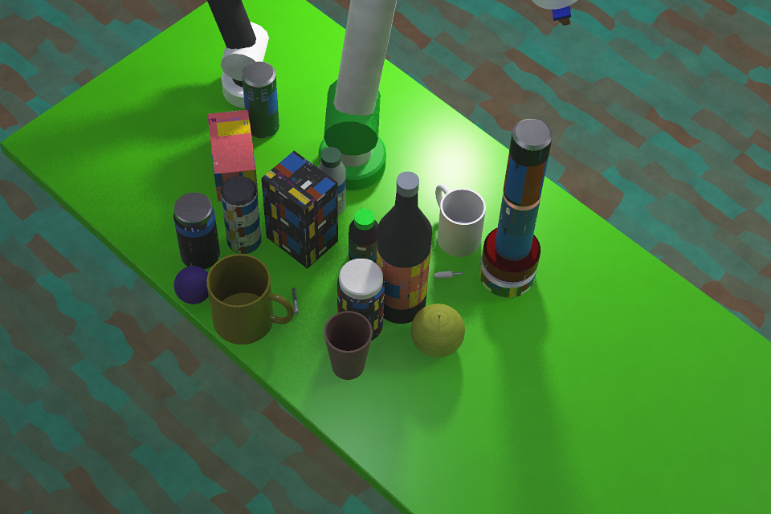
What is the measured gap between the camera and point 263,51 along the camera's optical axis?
2168mm

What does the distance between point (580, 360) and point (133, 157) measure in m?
0.778

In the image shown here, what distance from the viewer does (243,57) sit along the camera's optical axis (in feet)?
7.014

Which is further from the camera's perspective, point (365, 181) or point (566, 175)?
point (566, 175)

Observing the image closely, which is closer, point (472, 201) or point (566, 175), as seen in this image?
point (472, 201)

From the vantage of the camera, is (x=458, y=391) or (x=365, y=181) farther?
(x=365, y=181)

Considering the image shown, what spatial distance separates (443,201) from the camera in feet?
6.692

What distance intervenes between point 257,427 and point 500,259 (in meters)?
0.911

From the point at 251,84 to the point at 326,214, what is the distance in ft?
0.830

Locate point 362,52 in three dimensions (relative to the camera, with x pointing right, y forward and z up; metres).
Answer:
(-0.032, 1.910, 0.288)

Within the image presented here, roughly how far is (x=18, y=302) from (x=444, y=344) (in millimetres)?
1281

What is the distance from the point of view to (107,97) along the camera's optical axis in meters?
2.242

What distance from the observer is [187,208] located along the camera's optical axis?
6.441 feet

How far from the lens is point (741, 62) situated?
330.7 cm

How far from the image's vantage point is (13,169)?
307.4 centimetres

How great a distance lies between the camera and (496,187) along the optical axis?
2156mm

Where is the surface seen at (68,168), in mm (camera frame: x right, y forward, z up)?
(-504, 2158, 141)
